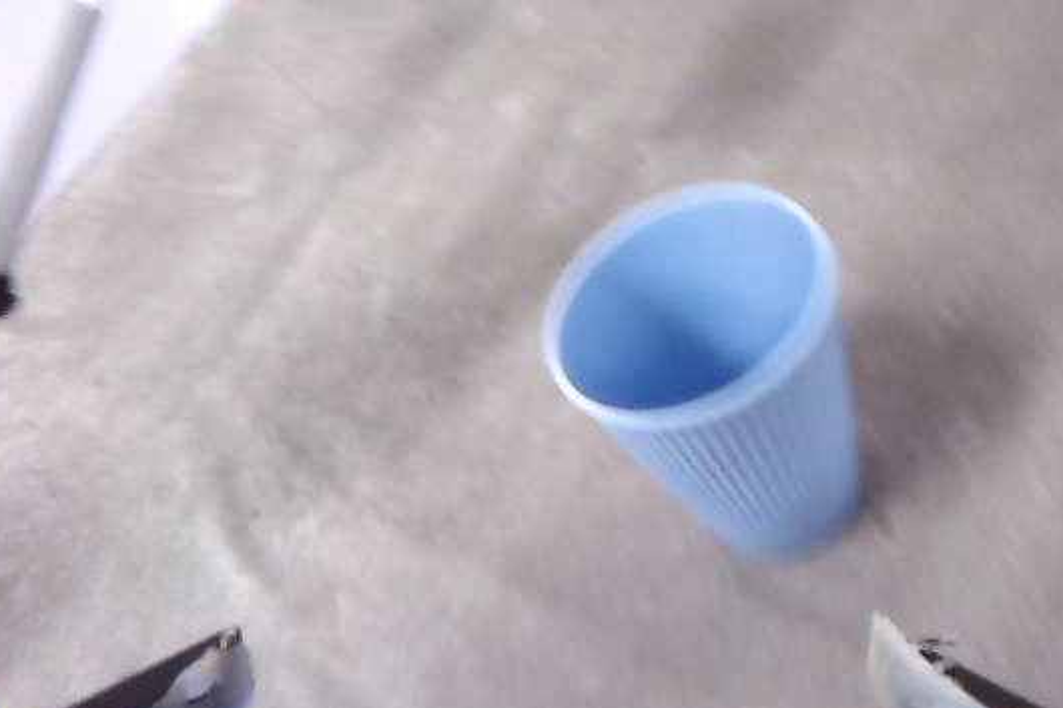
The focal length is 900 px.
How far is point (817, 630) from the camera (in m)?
0.300
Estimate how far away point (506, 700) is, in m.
0.336
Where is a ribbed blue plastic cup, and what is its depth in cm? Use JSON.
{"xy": [694, 335], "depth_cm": 30.7}
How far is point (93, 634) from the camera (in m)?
0.455
